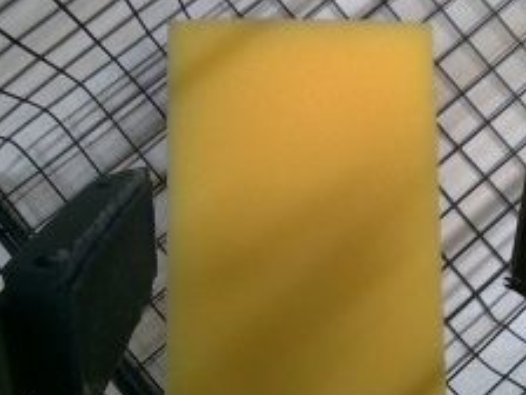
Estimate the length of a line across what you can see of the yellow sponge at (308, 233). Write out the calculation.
Actual size ≈ 6.6 cm
Edges: (170, 233), (437, 233)
Size in the image = 437 - 170 = 267 px
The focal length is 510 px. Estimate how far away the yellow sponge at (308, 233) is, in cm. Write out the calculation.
Distance = focal length × actual size / size in the image = 510 × 6.6 / 267 = 12.6 cm
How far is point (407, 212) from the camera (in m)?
0.126
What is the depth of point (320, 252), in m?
0.124
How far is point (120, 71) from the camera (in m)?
0.160
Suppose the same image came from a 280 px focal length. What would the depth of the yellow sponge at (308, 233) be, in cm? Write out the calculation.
Distance = focal length × actual size / size in the image = 280 × 6.6 / 267 = 6.9 cm
